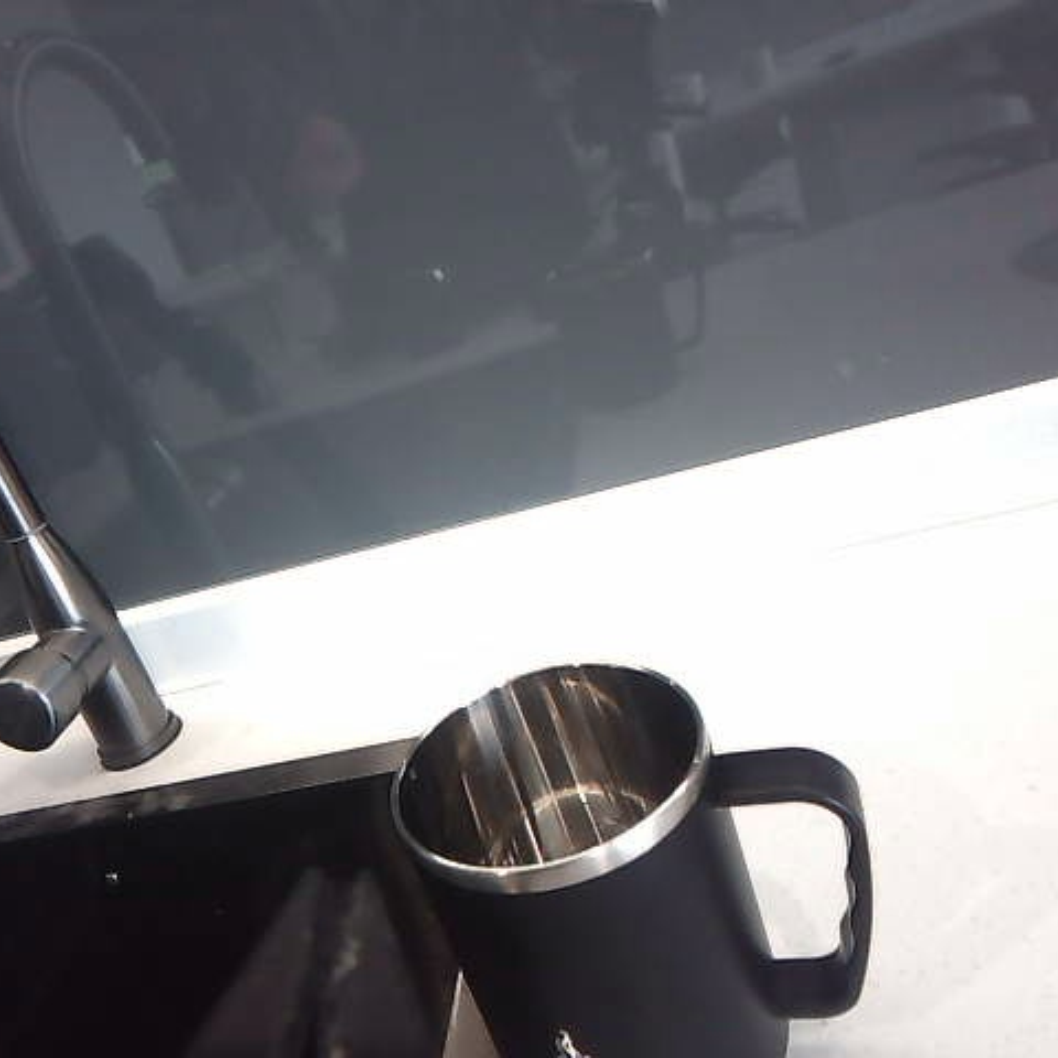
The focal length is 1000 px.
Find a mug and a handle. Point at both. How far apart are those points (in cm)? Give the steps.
Mug: pixel (563, 816), depth ≈ 29.8 cm
Handle: pixel (823, 986), depth ≈ 26.7 cm
Gap in the image plane ≈ 7.4 cm
Depth gap = 29.8 - 26.7 = 3.1 cm
Straight-line distance = √(gap in the image plane² + depth gap²) = √(7.4² + 3.1²) = 8.0 cm
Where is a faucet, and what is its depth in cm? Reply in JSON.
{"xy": [82, 666], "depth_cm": 53.1}
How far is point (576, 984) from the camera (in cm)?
23.8
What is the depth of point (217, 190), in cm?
51.2
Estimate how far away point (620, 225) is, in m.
0.488
